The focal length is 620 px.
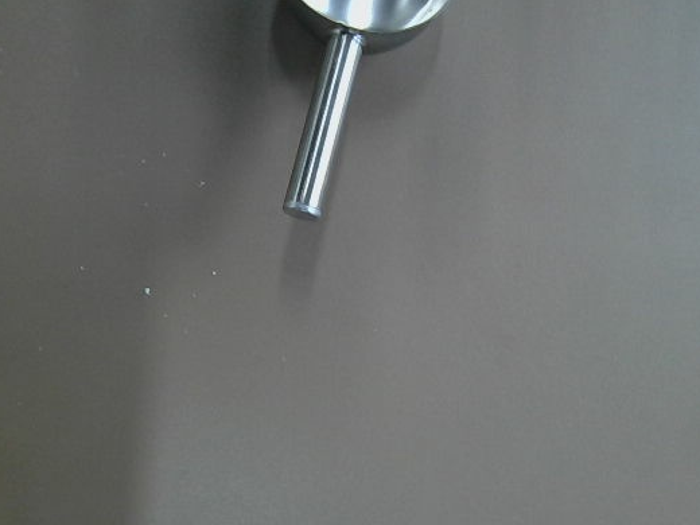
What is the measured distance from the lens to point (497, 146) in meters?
0.37

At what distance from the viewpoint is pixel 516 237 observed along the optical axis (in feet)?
1.21

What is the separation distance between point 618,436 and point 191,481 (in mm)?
250

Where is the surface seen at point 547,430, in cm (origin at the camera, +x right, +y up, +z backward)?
(11.6, -9.9, -36.8)

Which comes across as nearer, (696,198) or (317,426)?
(317,426)

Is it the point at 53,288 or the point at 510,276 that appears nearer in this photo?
the point at 53,288

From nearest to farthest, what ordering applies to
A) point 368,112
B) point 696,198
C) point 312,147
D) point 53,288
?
1. point 312,147
2. point 53,288
3. point 368,112
4. point 696,198

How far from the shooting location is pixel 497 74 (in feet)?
1.21

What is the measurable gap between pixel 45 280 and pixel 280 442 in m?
0.15

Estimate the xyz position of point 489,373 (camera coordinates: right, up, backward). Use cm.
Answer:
(8.1, -6.5, -36.4)

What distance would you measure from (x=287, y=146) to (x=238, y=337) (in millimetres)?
111

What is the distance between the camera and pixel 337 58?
0.31 meters

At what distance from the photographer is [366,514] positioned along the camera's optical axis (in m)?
0.35

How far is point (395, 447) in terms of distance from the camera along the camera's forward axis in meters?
0.35

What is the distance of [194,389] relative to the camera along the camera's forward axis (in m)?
0.34

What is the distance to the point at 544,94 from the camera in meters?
0.37

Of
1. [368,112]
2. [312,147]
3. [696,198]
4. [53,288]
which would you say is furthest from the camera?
[696,198]

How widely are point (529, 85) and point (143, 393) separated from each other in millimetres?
283

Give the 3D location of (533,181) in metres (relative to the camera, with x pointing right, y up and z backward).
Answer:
(0.108, 0.048, -0.370)

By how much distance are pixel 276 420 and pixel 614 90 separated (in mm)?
278

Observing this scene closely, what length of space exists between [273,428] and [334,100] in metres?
0.18

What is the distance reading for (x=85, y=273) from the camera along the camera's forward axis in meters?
0.33
